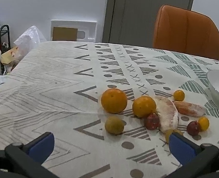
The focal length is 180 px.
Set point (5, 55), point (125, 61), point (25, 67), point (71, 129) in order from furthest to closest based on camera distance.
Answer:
point (5, 55) → point (125, 61) → point (25, 67) → point (71, 129)

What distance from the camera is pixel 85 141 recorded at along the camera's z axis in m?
0.24

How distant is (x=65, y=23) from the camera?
5.279ft

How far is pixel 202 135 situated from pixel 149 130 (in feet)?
0.32

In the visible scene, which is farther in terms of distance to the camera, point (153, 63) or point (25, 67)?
point (153, 63)

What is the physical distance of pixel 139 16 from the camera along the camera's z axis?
1.66 m

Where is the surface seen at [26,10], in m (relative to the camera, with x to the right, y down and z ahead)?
(-0.818, -0.777, 1.509)

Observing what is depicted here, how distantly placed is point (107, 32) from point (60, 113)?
1.57 metres

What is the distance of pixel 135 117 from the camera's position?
11.62 inches

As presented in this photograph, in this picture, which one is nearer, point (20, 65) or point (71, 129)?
point (71, 129)

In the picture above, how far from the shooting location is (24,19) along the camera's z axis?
1554 mm

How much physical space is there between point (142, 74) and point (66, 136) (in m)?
0.24

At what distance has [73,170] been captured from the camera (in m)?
0.19

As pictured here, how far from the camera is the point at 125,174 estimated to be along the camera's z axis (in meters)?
0.20

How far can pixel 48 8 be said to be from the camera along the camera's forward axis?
5.032 ft

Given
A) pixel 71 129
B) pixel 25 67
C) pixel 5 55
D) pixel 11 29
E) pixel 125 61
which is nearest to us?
pixel 71 129

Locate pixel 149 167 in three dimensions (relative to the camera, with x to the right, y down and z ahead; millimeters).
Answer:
(52, 102, 211)

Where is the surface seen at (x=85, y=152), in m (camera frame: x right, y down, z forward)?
(-0.031, 0.082, 0.219)

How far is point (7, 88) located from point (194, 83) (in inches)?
16.66

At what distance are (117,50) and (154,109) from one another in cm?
30.0

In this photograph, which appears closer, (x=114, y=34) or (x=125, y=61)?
(x=125, y=61)

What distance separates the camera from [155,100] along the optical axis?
32.3 cm

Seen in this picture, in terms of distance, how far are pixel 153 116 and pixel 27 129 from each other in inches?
7.51
